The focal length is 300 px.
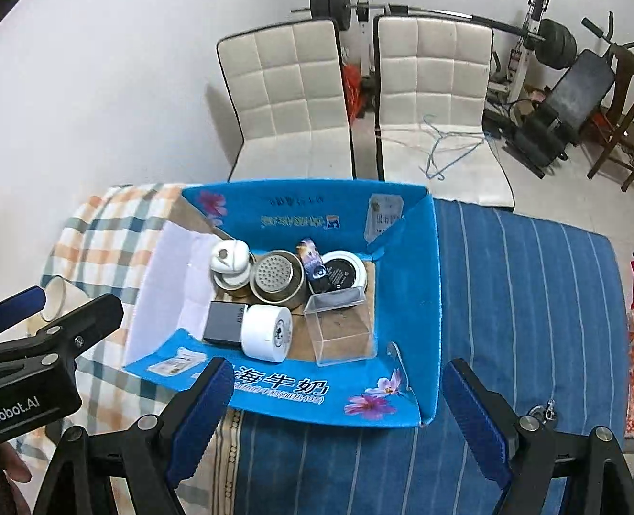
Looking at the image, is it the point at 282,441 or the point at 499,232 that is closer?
the point at 282,441

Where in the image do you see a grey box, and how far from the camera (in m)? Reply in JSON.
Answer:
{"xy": [224, 324], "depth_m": 0.367}

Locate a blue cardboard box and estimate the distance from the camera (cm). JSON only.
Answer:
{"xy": [406, 290], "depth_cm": 32.6}

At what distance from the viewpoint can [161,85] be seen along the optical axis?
2.419ft

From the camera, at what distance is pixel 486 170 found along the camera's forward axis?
2.667 ft

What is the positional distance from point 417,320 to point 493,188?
714 mm

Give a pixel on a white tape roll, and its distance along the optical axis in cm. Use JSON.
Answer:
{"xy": [267, 331], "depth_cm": 31.9}

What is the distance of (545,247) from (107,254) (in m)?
0.79

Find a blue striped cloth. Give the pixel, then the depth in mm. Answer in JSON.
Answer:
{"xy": [530, 301], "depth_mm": 344}

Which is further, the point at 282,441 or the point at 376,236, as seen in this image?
the point at 376,236

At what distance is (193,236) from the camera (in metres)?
0.42

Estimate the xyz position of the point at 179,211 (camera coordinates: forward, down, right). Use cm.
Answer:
(40.3, -7.1, -20.7)

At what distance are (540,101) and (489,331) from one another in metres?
1.74

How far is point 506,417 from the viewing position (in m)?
0.06

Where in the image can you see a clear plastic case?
[340,328]

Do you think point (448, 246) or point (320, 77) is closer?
point (448, 246)

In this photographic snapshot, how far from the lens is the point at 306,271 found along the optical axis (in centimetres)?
39.6

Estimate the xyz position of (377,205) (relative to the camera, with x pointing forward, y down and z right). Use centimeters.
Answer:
(36.2, -6.5, 7.4)

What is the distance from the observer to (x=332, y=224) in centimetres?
40.0

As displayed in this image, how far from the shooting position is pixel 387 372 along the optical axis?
0.31 meters

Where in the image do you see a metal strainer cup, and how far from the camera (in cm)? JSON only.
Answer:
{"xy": [276, 279], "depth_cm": 38.5}

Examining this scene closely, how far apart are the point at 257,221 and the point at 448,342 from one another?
0.31 meters

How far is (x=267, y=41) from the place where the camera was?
27.46 inches
